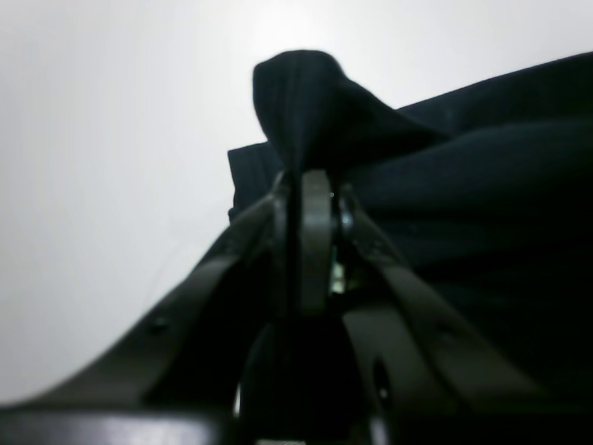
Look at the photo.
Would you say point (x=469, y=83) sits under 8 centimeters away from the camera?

No

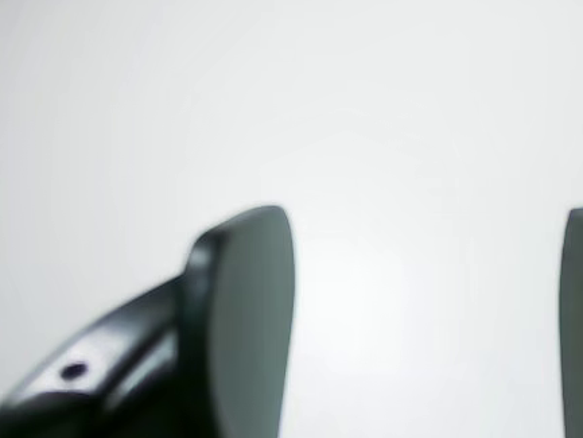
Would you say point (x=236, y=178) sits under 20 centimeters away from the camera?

No

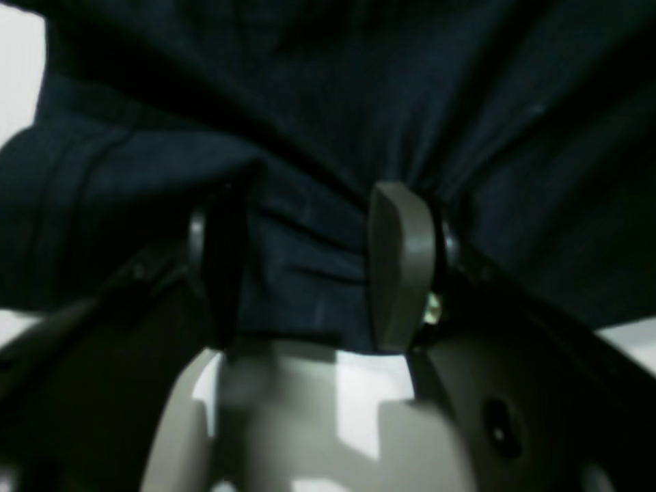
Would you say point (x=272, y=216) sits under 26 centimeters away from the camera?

Yes

